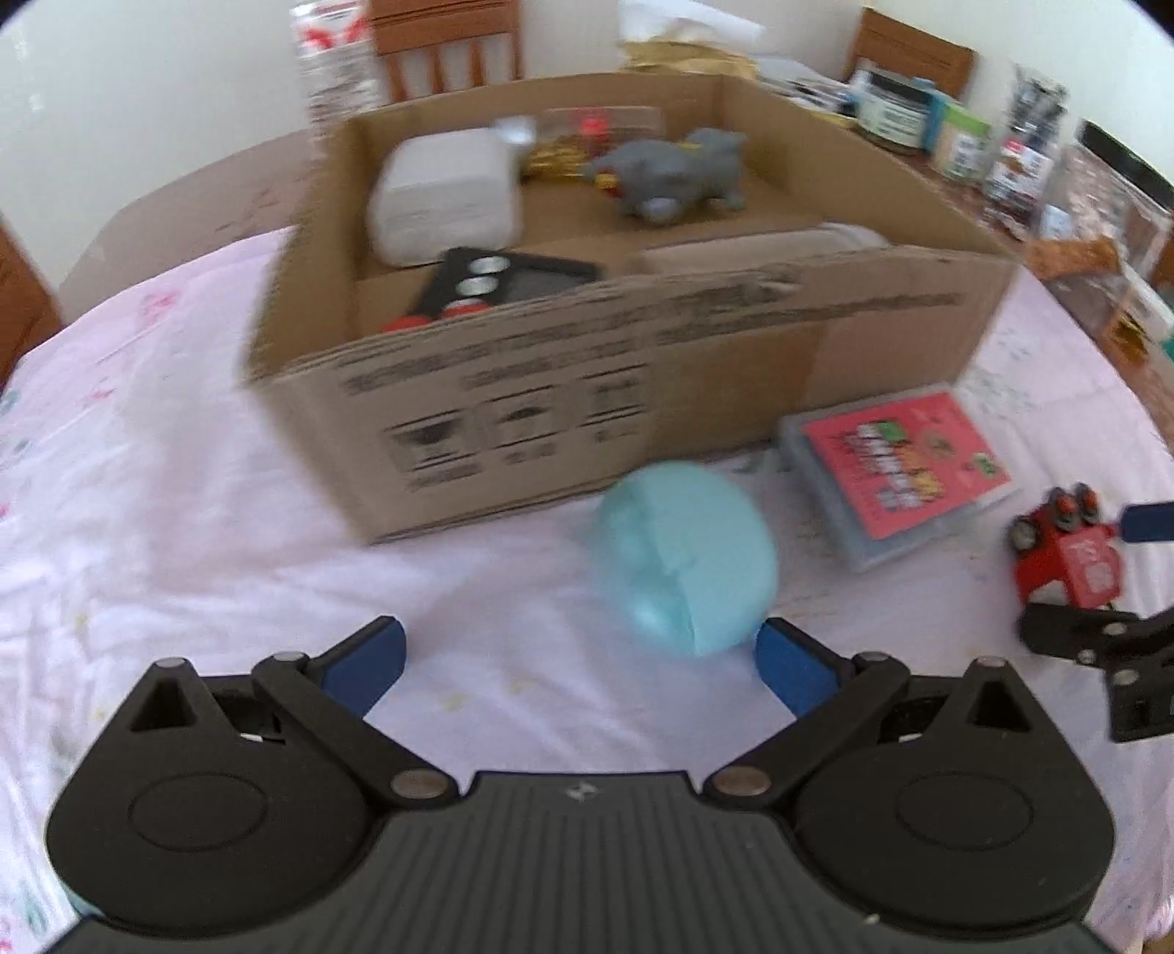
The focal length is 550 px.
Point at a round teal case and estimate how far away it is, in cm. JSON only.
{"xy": [686, 557], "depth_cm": 13.2}
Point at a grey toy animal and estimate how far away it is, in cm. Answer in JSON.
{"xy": [676, 175], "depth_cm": 21.6}
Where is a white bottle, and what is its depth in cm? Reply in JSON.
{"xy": [439, 195], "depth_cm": 19.7}
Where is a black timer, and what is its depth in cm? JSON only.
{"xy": [499, 282], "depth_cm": 19.9}
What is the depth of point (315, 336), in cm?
15.2
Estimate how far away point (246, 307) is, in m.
0.242
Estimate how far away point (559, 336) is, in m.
0.120
